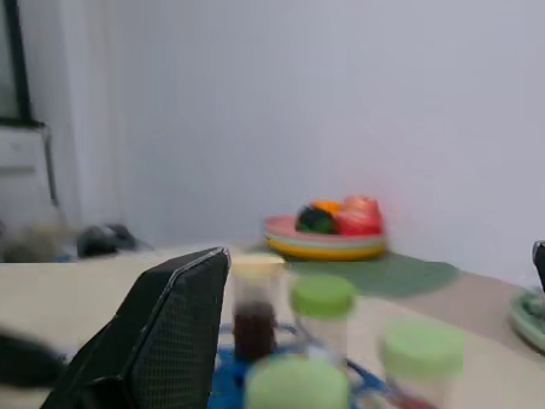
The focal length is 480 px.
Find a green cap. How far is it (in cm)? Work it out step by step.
Pixel: (318, 296)
Edges: (291, 297), (355, 297)
Span in the image = 355 - 291 = 64 px
True span: about 3.1 cm
Depth = focal length * true span / span in the image = 480 * 3.1 / 64 = 23.2 cm
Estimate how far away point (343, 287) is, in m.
0.23
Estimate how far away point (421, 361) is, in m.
0.18
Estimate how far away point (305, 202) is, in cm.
85.7
